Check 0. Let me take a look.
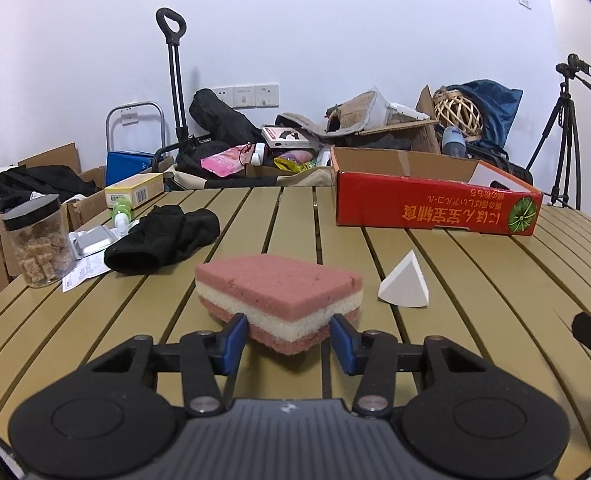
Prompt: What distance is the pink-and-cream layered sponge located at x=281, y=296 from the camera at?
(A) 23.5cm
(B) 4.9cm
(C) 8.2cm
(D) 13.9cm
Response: (D) 13.9cm

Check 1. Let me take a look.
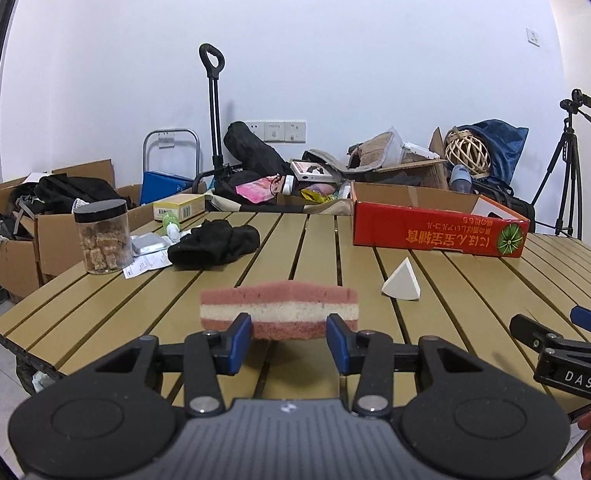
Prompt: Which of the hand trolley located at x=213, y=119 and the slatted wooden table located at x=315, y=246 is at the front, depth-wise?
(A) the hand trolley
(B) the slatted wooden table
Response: (B) the slatted wooden table

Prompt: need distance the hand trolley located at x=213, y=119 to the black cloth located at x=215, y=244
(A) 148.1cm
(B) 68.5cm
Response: (B) 68.5cm

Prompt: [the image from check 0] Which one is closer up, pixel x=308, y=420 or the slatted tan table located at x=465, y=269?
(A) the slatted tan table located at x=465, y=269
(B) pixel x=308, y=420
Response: (B) pixel x=308, y=420

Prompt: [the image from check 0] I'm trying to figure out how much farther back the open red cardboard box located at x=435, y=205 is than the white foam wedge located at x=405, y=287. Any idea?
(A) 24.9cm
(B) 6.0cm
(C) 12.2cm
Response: (C) 12.2cm

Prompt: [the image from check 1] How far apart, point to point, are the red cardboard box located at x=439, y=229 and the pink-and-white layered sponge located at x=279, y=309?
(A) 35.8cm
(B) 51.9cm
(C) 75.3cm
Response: (A) 35.8cm

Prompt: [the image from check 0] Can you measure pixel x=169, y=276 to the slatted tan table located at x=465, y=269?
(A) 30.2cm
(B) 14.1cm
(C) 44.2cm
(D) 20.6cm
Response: (A) 30.2cm

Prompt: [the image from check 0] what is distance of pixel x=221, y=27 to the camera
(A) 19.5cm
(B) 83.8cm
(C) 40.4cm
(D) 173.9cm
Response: (B) 83.8cm

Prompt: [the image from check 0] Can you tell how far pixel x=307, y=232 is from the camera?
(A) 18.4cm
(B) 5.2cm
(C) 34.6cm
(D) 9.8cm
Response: (C) 34.6cm

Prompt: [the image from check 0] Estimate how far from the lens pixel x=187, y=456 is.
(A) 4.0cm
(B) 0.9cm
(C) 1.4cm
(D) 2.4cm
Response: (A) 4.0cm

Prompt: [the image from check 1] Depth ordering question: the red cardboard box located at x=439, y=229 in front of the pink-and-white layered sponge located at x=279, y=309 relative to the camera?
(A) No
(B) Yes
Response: (A) No

